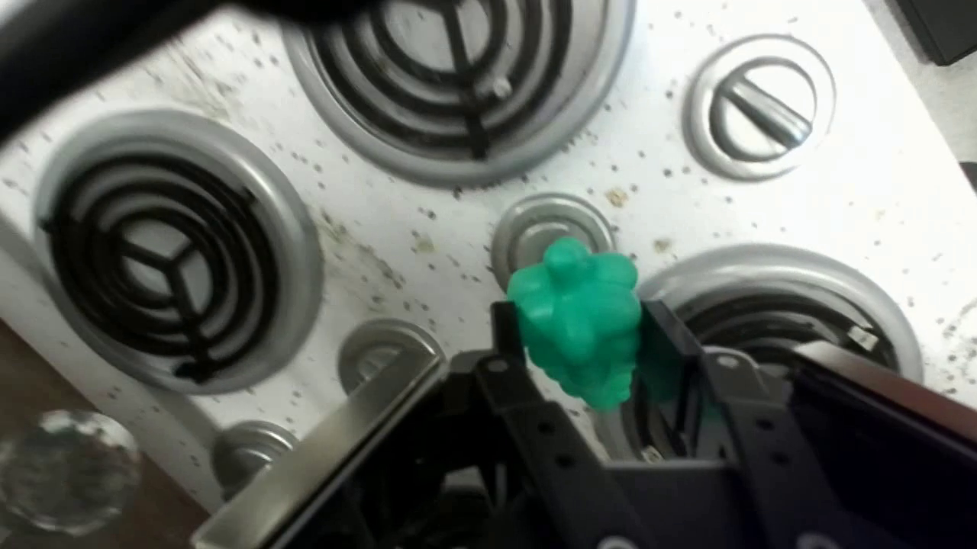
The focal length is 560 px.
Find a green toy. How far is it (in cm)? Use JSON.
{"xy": [575, 305], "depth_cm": 15.7}
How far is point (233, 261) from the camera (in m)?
0.253
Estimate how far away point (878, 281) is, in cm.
22.7
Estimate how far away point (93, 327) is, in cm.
27.6
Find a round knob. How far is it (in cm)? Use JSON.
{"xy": [544, 223], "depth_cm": 23.0}
